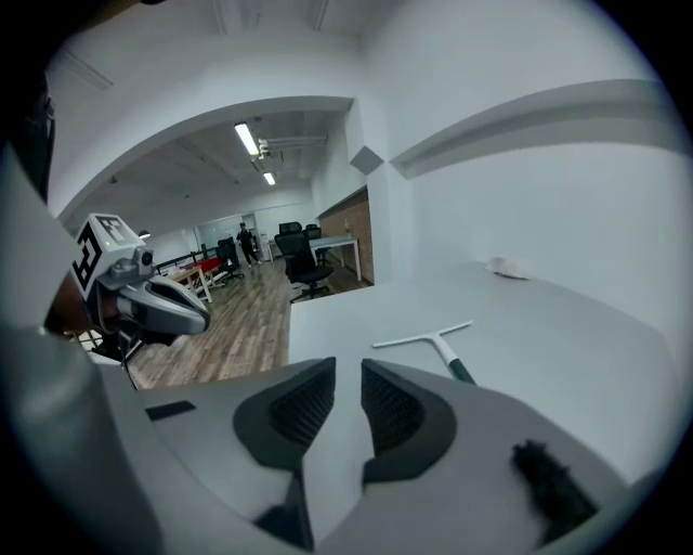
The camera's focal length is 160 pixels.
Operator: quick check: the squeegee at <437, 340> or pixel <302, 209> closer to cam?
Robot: The squeegee at <437, 340>, I think.
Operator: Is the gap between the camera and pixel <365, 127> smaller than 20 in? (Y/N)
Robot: N.
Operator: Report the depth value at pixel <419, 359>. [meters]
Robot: Roughly 0.283 m from the viewpoint.
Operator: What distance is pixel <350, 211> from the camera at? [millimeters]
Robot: 2734 mm.
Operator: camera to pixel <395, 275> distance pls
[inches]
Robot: Approximately 56.7 in.
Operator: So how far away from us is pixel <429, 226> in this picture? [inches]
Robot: Somewhere near 44.4 in.
